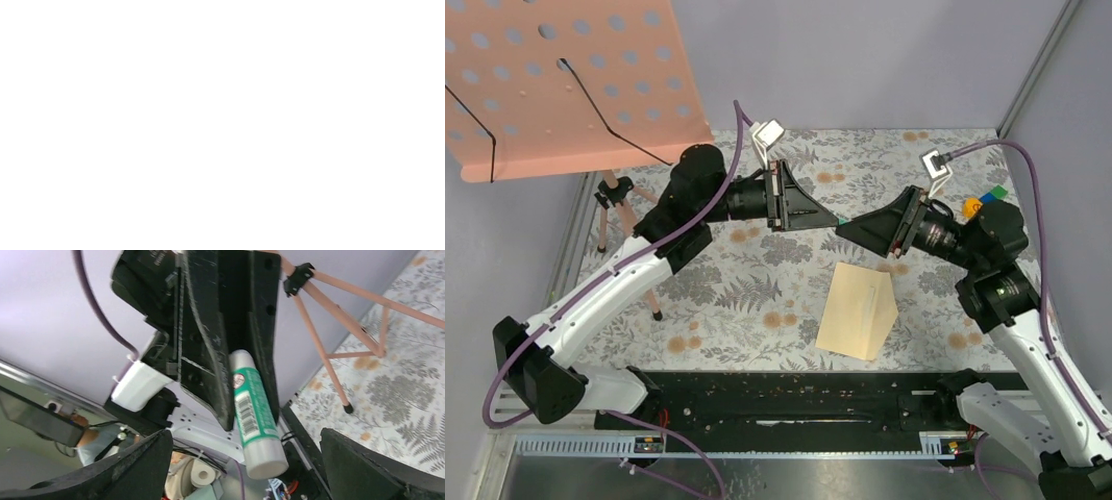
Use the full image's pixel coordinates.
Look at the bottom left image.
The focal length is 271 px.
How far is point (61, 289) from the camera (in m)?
0.662
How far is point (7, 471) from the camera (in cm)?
216.4
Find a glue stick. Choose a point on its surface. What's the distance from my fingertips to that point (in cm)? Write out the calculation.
Where the fingertips would meet: pixel (245, 433), depth ~ 14.9 cm
Glue stick: pixel (255, 422), depth ~ 13.3 cm
Ahead = object depth - fingertip depth = 13.3 - 14.9 = -1.6 cm
Right of the fingertips ~ 0.5 cm
Down from the fingertips ~ -0.7 cm
Total distance = sqrt(ahead**2 + right**2 + down**2) = sqrt((-1.6)**2 + 0.5**2 + (-0.7)**2) = 1.8 cm
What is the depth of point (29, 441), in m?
2.497
